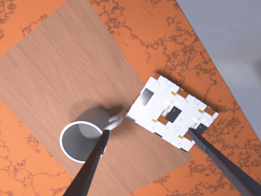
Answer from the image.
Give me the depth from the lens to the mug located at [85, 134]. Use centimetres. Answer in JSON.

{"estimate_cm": 35.5}

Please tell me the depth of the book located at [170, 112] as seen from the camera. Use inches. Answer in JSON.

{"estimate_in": 12.5}

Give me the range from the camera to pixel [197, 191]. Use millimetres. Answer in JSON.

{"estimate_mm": 386}

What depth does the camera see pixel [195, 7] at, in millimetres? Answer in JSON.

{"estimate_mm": 1111}

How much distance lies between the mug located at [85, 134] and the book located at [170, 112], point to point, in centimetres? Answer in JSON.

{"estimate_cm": 21.4}

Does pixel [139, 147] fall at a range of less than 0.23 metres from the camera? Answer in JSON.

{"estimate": false}

